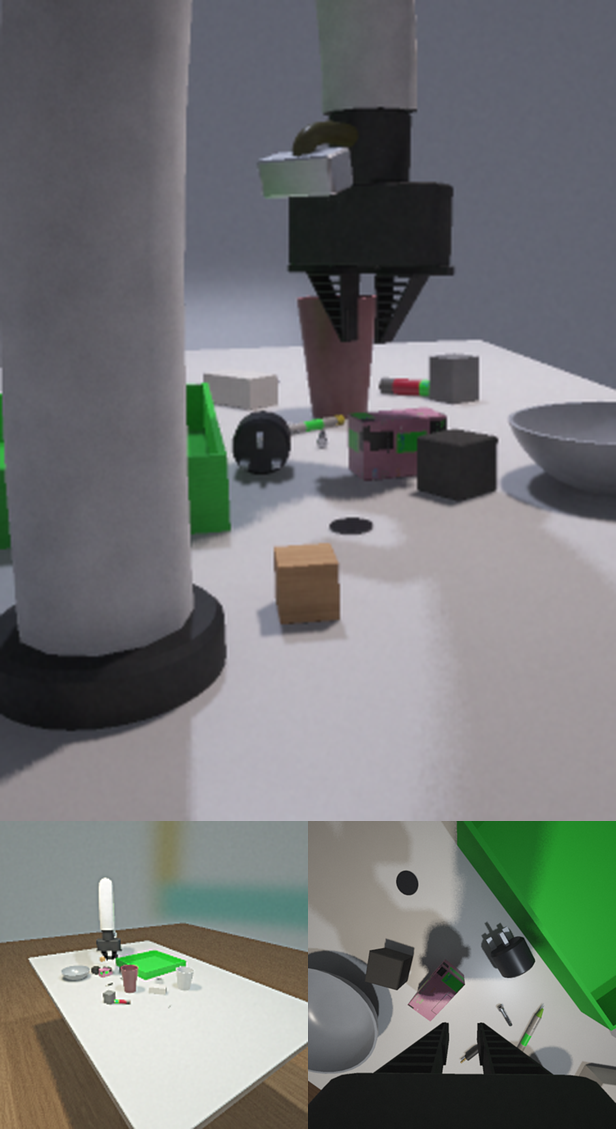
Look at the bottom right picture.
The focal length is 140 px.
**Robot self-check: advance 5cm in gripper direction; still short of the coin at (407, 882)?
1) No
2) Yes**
2

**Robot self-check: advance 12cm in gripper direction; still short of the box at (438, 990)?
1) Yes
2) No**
2

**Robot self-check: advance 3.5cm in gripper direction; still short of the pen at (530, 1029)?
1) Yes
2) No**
1

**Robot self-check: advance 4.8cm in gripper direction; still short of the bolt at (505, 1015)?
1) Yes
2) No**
1

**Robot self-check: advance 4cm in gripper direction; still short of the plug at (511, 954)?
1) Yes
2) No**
1

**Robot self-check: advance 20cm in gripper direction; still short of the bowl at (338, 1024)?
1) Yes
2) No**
2

